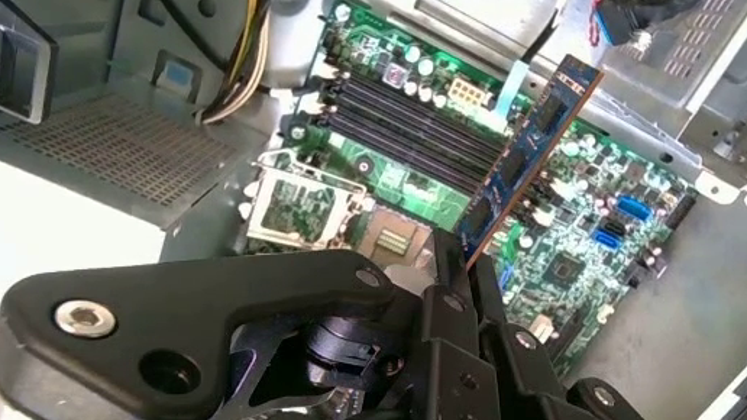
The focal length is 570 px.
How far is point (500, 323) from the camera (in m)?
0.133
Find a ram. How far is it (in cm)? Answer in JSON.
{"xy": [533, 138], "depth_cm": 15.1}
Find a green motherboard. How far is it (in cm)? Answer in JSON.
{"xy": [578, 246], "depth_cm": 37.2}
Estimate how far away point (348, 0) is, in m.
0.308
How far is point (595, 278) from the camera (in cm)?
38.2
